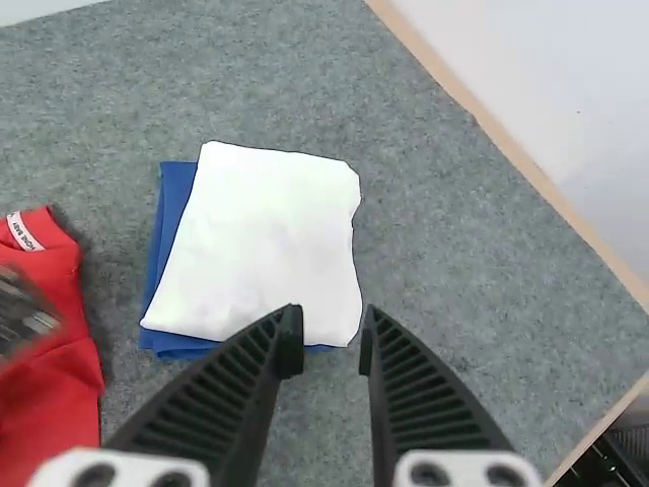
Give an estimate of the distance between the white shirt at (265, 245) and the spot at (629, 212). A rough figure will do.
31cm.
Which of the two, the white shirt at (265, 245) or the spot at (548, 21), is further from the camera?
The spot at (548, 21).
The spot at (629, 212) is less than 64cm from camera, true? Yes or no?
Yes.
